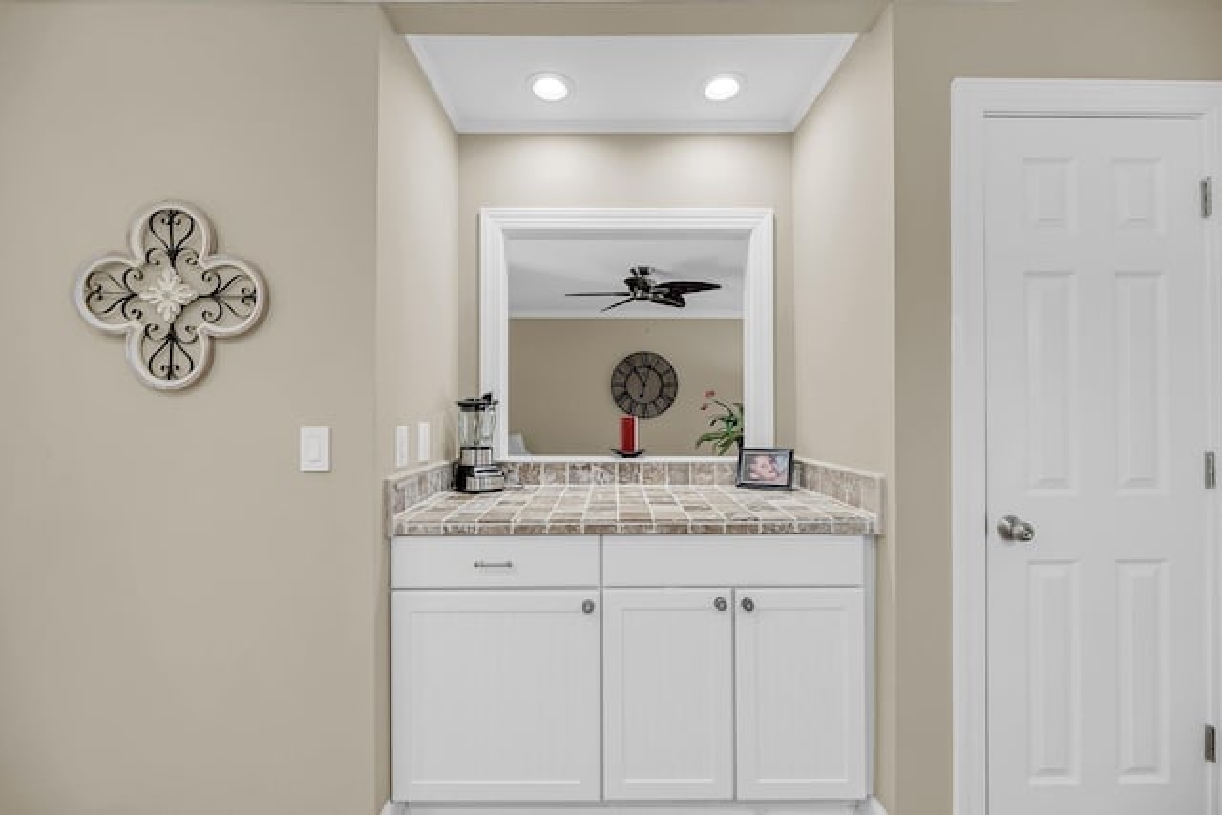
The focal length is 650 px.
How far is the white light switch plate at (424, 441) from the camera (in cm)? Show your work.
Edge pixels: (423, 421), (423, 462)
Physical size ≈ 13.2 cm
Size in pixels = 462 - 421 = 41 px
Distance = focal length * physical size / size in pixels = 650 * 13.2 / 41 = 209.3 cm
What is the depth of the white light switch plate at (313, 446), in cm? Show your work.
Edge pixels: (314, 425), (315, 472)
Physical size ≈ 12.4 cm
Size in pixels = sqrt((315 - 314)^2 + (472 - 425)^2) = 47 px
Distance = focal length * physical size / size in pixels = 650 * 12.4 / 47 = 171.5 cm
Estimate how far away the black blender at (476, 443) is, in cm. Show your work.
Edge pixels: (473, 397), (481, 493)
Physical size ≈ 34.4 cm
Size in pixels = sqrt((481 - 473)^2 + (493 - 397)^2) = 96 px
Distance = focal length * physical size / size in pixels = 650 * 34.4 / 96 = 232.9 cm
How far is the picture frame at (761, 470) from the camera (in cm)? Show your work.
Edge pixels: (736, 468), (794, 468)
Physical size ≈ 21.5 cm
Size in pixels = 794 - 736 = 58 px
Distance = focal length * physical size / size in pixels = 650 * 21.5 / 58 = 240.9 cm
